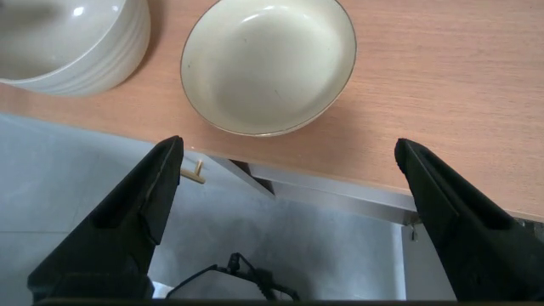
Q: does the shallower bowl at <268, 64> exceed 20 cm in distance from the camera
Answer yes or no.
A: Yes
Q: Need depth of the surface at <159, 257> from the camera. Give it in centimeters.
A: 103.8
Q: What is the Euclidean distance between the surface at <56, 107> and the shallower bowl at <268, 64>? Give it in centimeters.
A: 22.5
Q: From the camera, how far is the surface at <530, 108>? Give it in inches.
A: 7.8
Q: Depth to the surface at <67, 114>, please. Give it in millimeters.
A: 275
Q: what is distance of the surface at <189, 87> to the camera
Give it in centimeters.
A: 23.9
